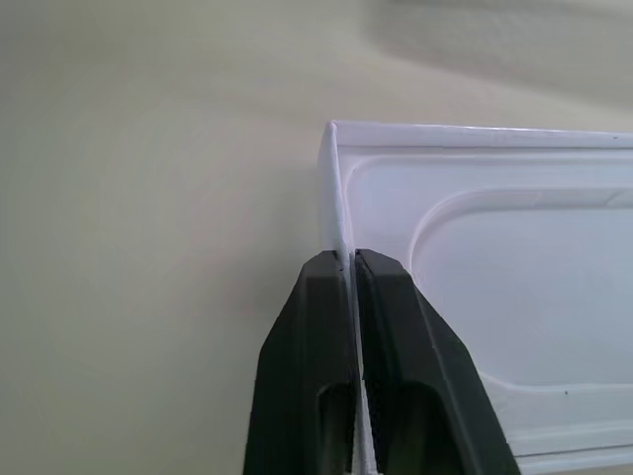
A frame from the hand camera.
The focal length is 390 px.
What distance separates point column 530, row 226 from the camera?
Maybe 0.123 m.

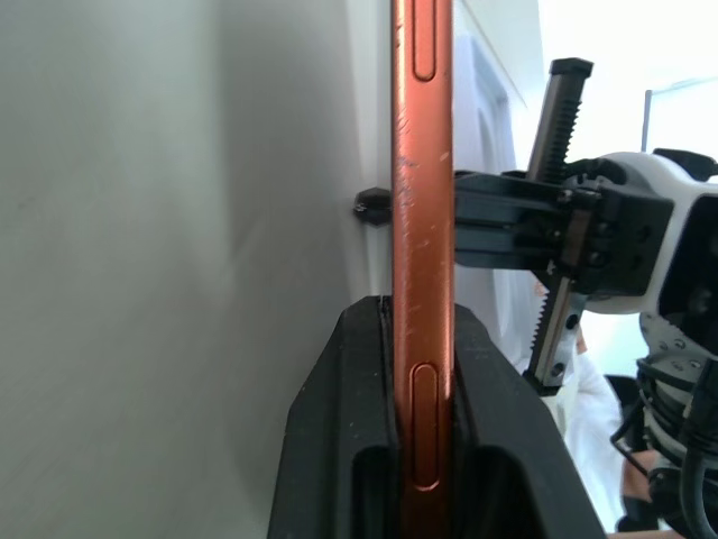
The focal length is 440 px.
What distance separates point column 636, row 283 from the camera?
Maybe 0.141 m.

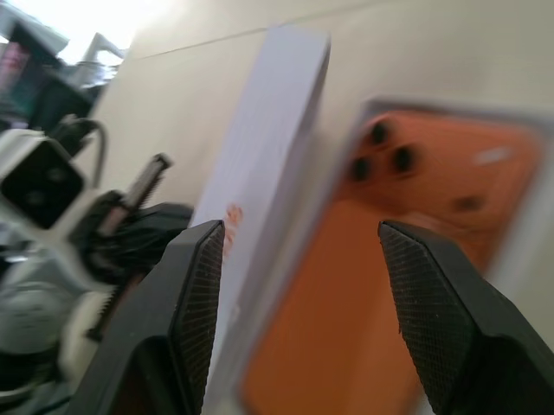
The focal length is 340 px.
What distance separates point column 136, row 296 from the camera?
Maybe 0.064 m.

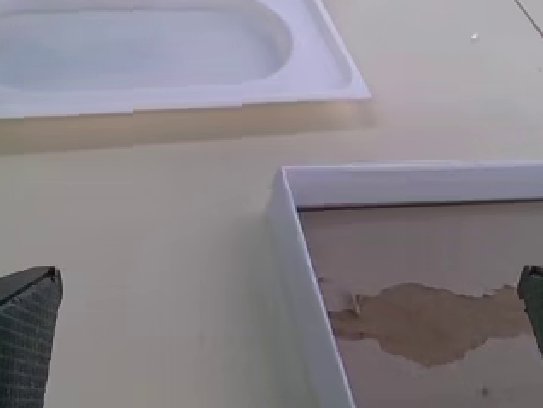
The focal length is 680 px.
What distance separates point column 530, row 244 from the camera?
Maybe 0.273 m.

